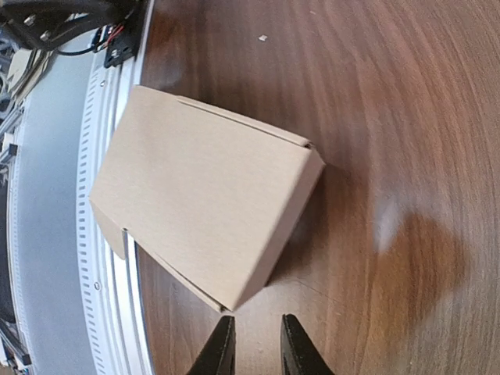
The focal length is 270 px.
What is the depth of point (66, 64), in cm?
39.8
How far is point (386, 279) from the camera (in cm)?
16.6
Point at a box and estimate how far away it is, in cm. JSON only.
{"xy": [204, 196], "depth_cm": 15.9}
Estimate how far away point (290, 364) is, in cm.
7.0
